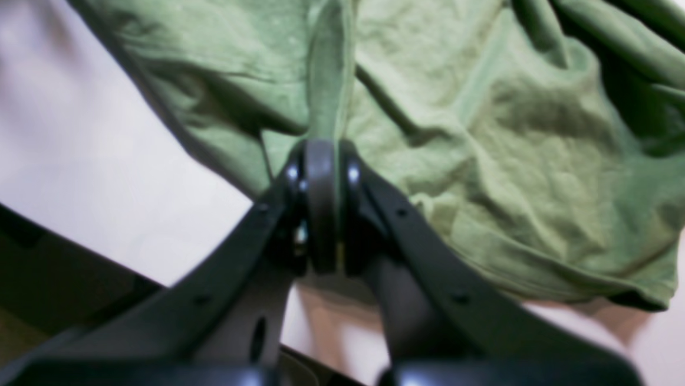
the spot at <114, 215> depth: 16 centimeters
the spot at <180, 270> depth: 17 centimeters
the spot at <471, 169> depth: 17 centimeters
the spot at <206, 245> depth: 17 centimeters
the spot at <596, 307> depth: 20 centimeters
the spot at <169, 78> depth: 15 centimeters
